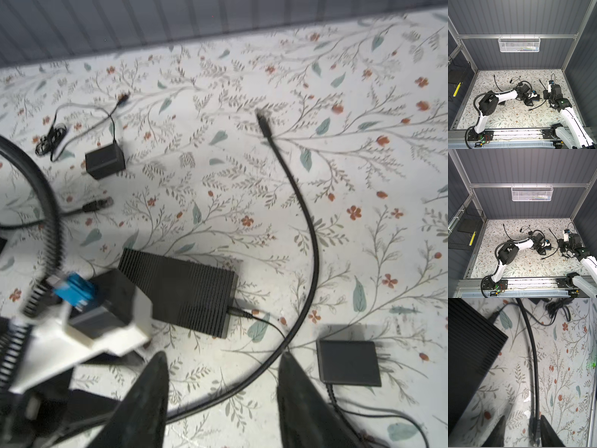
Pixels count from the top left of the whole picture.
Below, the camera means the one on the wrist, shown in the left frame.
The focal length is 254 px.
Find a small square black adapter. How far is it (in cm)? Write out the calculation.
Pixel: (348, 362)
Edges: (318, 361), (378, 364)
Span in pixels = √((378 − 318)² + (364 − 361)²) = 60 px
Physical span ≈ 5.1 cm
Depth = focal length × physical span ÷ span in pixels = 254 × 5.1 ÷ 60 = 21.6 cm
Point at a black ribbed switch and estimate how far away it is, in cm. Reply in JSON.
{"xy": [184, 293], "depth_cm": 27.8}
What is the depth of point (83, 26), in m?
0.498
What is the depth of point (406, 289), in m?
0.265
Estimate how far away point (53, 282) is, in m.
0.143
